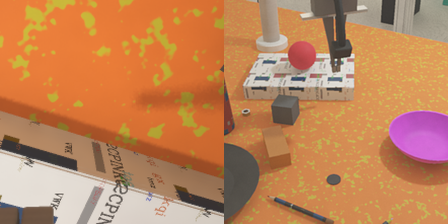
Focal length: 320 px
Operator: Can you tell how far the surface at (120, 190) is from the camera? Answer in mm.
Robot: approx. 143 millimeters
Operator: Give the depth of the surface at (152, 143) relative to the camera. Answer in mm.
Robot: approx. 175 millimeters
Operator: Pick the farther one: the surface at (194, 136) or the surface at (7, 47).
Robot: the surface at (194, 136)
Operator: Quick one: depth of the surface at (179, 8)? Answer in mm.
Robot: approx. 146 millimeters
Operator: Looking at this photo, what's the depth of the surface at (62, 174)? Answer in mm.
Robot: approx. 135 millimeters
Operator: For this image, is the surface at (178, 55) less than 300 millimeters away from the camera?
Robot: yes
